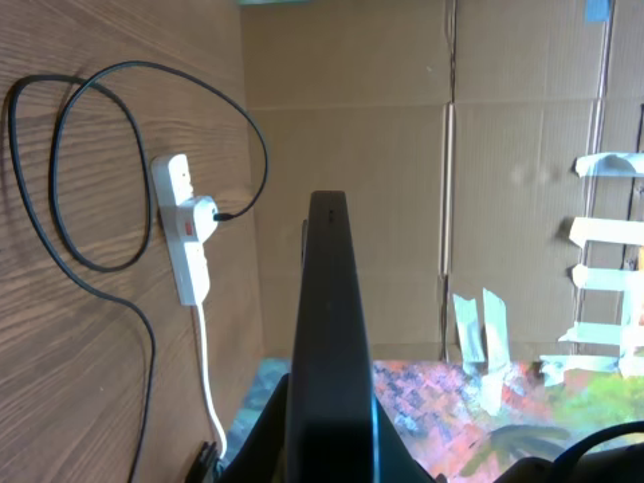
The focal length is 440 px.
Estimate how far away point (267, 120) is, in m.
0.939
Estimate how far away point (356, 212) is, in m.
0.977
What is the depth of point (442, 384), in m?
1.092
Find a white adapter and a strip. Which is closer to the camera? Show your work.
White adapter: pixel (188, 209), depth: about 53.4 cm
Strip: pixel (623, 232), depth: about 95.4 cm
Comparison: 53.4 < 95.4
Closer to the camera: white adapter
